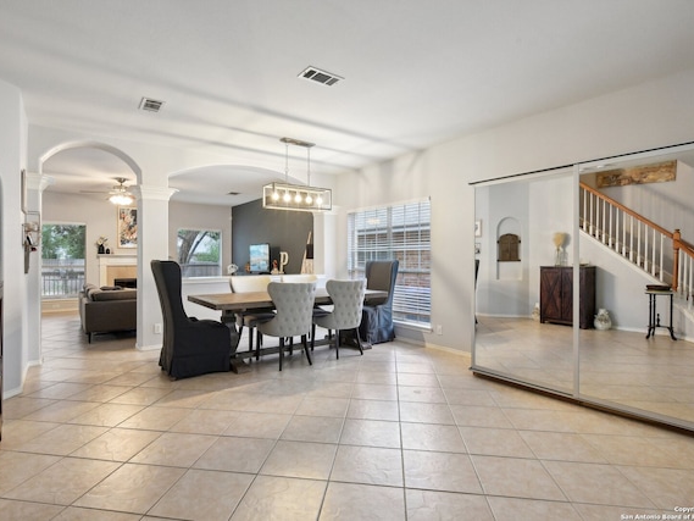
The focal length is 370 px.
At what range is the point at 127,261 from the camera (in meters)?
8.92

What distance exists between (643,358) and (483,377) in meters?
1.43

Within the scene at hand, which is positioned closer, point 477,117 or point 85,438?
point 85,438

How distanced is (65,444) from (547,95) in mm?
4602

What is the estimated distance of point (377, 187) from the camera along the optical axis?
5807 millimetres

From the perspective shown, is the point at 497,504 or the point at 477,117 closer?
the point at 497,504

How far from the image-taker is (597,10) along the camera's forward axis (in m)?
2.22

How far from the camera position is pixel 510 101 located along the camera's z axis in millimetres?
3524

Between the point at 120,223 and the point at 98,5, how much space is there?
8.04 meters

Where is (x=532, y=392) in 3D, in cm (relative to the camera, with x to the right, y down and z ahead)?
(167, 119, 341)

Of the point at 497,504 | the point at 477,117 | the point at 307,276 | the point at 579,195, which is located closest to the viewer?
the point at 497,504

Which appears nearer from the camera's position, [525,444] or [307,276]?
[525,444]

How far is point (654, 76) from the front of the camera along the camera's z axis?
118 inches

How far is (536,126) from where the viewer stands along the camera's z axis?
12.7 ft

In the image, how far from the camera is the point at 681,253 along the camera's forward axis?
328cm

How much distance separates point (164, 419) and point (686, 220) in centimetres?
456

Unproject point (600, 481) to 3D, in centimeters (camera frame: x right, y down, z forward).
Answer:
(135, 118, 203)

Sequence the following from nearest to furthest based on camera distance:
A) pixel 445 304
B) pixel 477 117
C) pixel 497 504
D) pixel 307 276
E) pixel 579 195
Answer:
pixel 497 504
pixel 579 195
pixel 477 117
pixel 445 304
pixel 307 276

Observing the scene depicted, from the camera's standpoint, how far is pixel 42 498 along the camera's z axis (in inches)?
71.0

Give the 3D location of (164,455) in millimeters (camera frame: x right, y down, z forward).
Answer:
(-1116, 1188, 2227)

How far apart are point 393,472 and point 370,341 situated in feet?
10.1

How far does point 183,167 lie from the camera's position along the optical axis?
4.94m

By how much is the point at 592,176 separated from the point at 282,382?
3468mm
